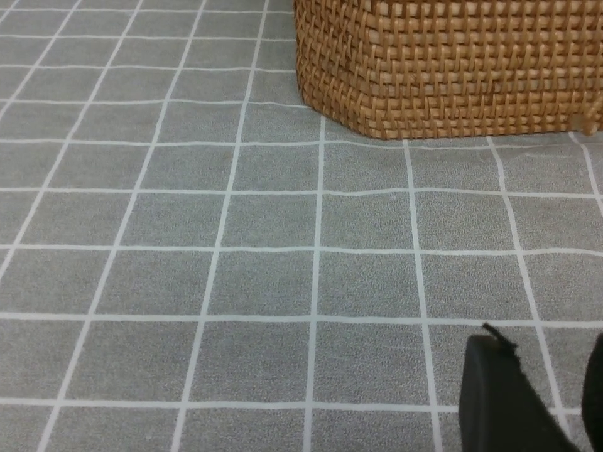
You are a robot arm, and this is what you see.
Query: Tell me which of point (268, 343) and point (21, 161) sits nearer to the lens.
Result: point (268, 343)
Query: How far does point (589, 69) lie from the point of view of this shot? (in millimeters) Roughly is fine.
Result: approx. 296 mm
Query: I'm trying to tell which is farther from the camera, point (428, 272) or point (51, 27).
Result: point (51, 27)
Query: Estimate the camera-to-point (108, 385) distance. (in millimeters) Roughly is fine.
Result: approx. 222 mm
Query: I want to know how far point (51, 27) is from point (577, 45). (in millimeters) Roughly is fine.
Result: approx. 360 mm
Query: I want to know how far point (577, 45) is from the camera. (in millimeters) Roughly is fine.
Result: approx. 289 mm
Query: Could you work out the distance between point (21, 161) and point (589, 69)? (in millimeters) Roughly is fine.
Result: approx. 310 mm
